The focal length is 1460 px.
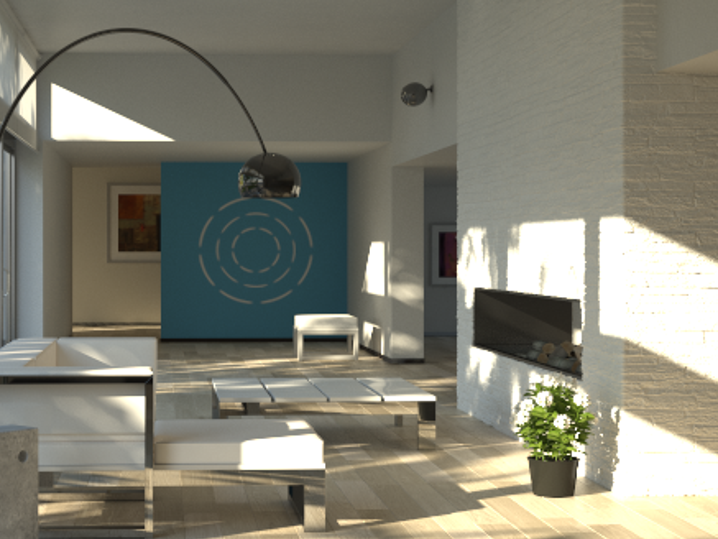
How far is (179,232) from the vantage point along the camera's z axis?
1759cm

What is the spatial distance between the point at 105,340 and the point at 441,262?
38.4ft

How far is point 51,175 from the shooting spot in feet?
49.7

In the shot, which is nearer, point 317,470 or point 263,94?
point 317,470

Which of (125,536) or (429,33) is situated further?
(429,33)

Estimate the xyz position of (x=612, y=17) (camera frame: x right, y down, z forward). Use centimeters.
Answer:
(118, -118, 693)

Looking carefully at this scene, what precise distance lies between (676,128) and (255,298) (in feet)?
37.0

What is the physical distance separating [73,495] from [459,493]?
5.85 feet

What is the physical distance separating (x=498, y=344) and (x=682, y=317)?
323 cm

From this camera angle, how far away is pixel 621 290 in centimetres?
682

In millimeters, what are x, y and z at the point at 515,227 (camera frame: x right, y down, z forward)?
(927, -251, 8800)

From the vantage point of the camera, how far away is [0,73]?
10.8 meters

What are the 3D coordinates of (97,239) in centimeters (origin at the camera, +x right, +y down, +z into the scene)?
(-385, -45, 2124)

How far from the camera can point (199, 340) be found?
694 inches

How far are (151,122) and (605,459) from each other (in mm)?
8103

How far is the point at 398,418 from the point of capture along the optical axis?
9.39 meters

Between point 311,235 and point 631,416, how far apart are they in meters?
11.2

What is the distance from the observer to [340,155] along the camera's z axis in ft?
54.1

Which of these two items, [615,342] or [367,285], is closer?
[615,342]

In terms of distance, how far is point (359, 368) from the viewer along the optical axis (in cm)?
1389

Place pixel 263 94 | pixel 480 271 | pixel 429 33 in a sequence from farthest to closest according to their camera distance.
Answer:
pixel 263 94, pixel 429 33, pixel 480 271

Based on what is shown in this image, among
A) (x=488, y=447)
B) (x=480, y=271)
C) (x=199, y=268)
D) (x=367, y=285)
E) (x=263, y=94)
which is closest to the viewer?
(x=488, y=447)

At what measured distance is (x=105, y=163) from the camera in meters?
17.9
